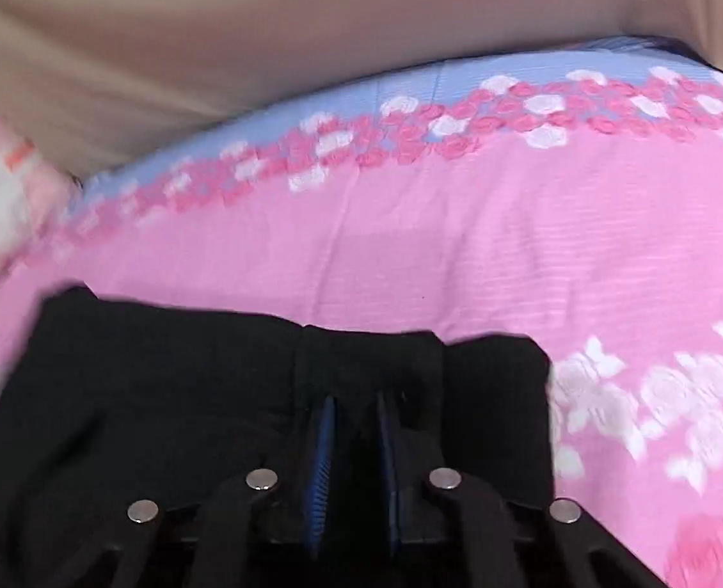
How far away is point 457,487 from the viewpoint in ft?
0.245

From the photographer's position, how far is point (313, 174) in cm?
32.7

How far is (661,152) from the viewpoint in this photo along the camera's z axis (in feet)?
0.727

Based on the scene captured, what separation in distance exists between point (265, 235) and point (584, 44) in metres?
0.430

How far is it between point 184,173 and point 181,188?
42mm

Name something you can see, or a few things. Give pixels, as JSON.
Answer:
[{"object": "pants", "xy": [169, 398]}]

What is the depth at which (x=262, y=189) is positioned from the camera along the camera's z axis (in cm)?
34.0

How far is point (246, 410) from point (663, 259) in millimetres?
223

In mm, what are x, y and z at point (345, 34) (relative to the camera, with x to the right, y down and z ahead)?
(-16, -276, 353)

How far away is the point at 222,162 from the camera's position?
1.355 ft

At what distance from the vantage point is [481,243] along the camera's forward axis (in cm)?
21.7

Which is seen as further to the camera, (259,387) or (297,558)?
(259,387)

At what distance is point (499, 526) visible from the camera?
0.203 feet

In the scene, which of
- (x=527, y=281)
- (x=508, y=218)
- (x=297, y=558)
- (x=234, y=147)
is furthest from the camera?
(x=234, y=147)

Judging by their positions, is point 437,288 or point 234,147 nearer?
point 437,288

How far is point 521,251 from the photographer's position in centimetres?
20.4

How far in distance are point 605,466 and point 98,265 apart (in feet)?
1.518

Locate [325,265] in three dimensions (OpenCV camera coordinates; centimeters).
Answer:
(-2.2, -1.8, 24.3)
